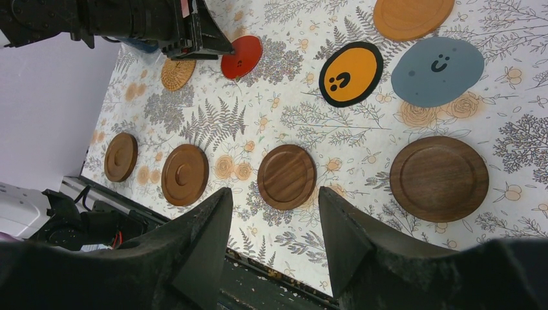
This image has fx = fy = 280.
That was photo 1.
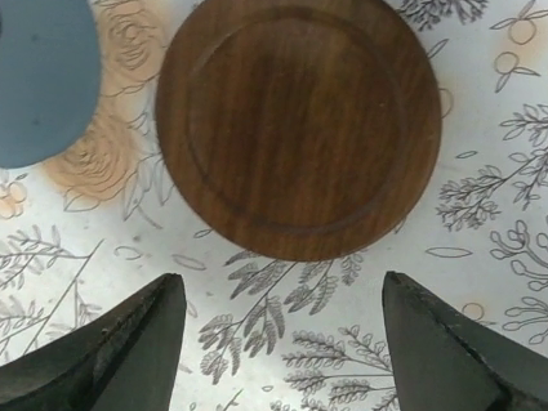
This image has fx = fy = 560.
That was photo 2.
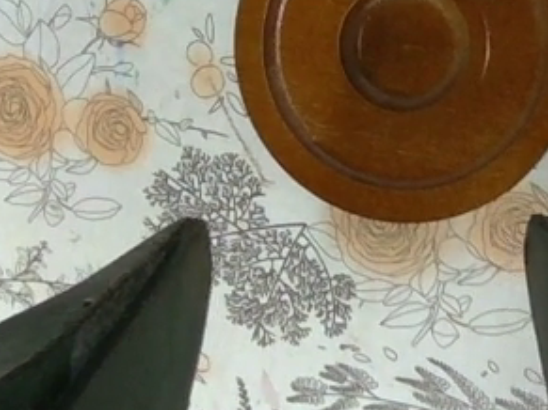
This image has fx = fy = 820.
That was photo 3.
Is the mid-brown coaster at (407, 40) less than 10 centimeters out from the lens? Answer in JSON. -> {"estimate": false}
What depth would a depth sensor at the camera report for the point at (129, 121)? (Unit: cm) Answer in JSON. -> {"estimate_cm": 29.8}
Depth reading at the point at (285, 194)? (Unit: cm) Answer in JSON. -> {"estimate_cm": 28.1}
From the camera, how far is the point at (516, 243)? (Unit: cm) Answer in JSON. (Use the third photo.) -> {"estimate_cm": 25.4}
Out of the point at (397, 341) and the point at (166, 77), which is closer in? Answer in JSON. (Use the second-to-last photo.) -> {"estimate": "point at (397, 341)"}
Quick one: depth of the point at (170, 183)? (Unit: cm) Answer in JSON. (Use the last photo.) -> {"estimate_cm": 29.7}
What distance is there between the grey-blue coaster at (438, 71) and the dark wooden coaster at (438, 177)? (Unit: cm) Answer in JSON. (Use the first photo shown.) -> {"estimate_cm": 12.1}
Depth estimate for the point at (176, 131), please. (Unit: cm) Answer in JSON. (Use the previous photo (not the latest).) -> {"estimate_cm": 18.4}
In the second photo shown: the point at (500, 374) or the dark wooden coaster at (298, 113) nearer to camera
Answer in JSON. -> {"estimate": "point at (500, 374)"}
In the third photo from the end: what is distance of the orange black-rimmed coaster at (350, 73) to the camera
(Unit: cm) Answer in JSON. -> {"estimate_cm": 36.4}
